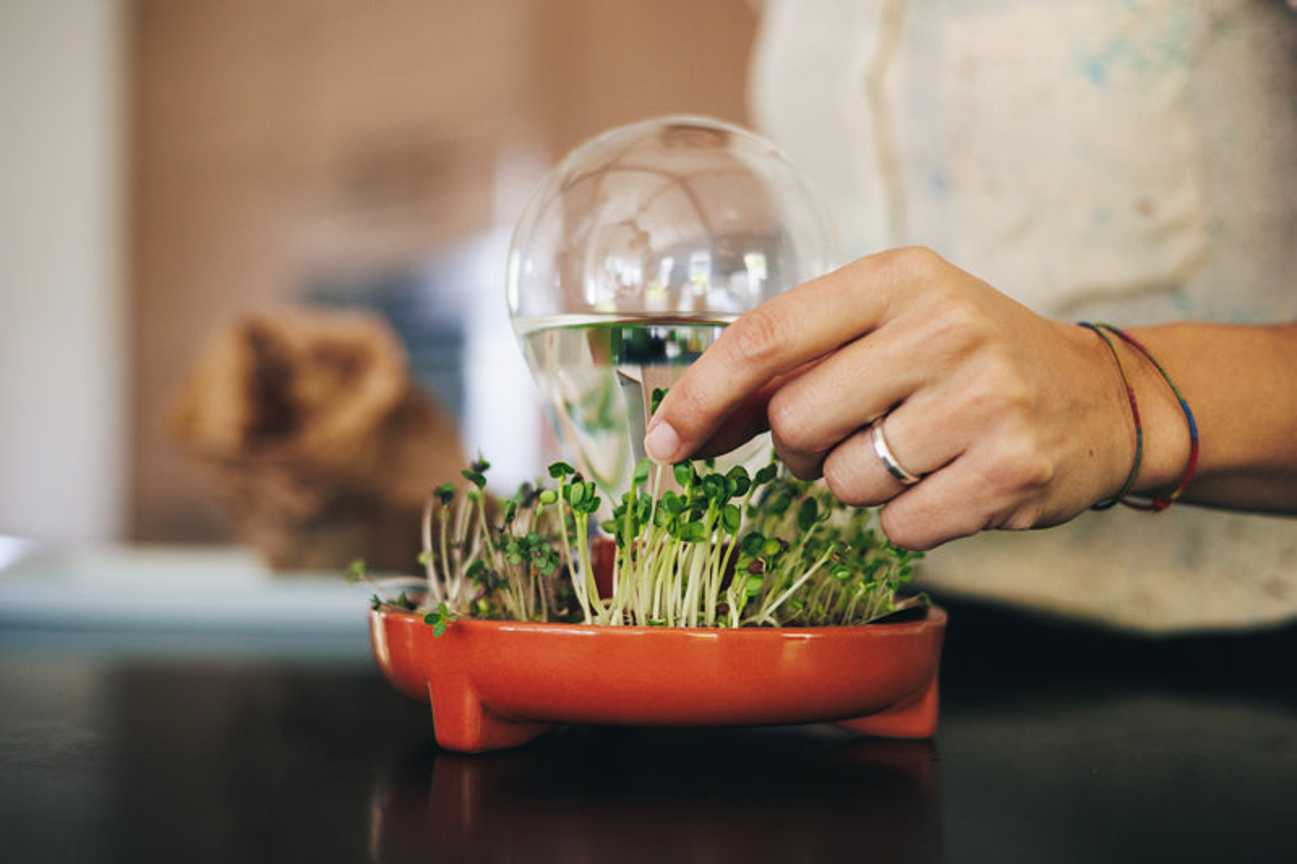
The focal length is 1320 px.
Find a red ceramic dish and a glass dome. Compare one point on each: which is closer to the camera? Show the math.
Red ceramic dish: at (657, 675), depth ≈ 34.1 cm
Glass dome: at (649, 269), depth ≈ 37.9 cm
Depths: 34.1 < 37.9
Answer: red ceramic dish
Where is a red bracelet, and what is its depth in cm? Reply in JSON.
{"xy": [1189, 420], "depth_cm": 40.8}
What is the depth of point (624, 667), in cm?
34.1
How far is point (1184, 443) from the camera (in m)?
0.407
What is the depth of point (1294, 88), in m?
0.530
